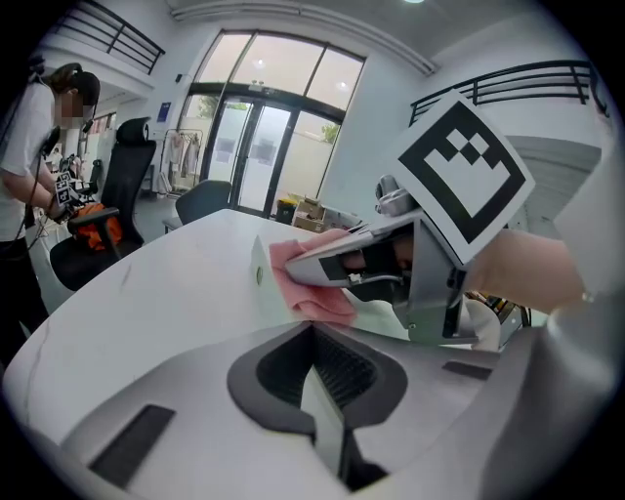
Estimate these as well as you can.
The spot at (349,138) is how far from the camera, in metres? Approximately 2.426 m.
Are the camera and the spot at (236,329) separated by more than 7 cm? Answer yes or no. Yes.
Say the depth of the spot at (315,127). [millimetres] Approximately 2500 mm.
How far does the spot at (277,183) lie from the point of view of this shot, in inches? Approximately 114.4 in.
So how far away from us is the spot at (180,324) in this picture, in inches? Approximately 4.6 in.
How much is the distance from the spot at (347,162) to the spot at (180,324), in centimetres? Approximately 322.9 cm.
